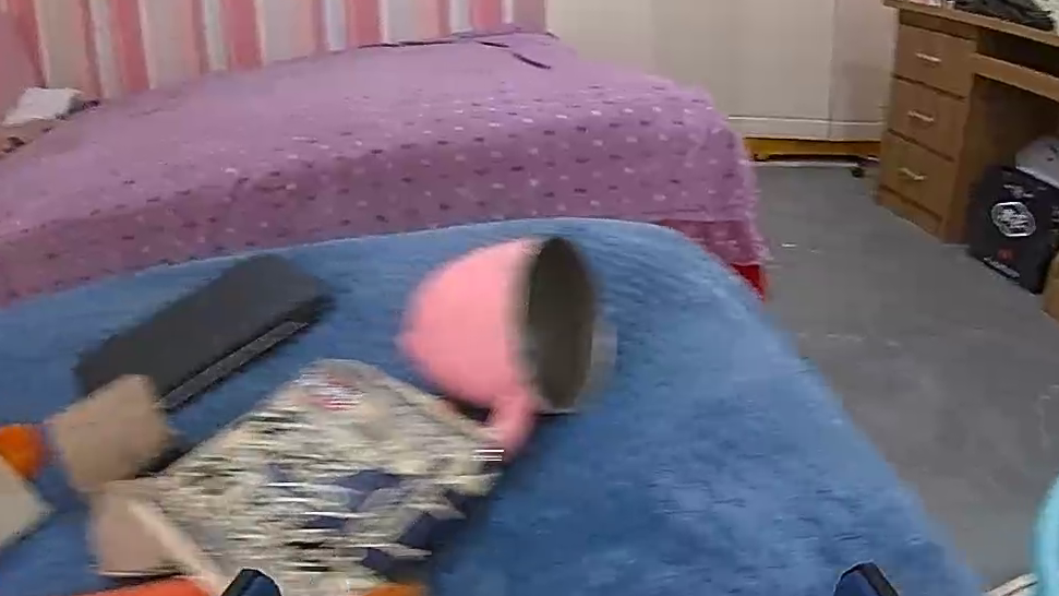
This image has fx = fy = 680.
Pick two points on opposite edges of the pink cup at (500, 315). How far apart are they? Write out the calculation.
Physical size ≈ 8.2 cm
Edges: (456, 259), (573, 406)
Size in pixels = sqrt((573 - 456)^2 + (406 - 259)^2) = 188 px
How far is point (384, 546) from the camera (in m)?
0.215
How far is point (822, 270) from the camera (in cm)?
162.7
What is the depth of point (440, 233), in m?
0.448
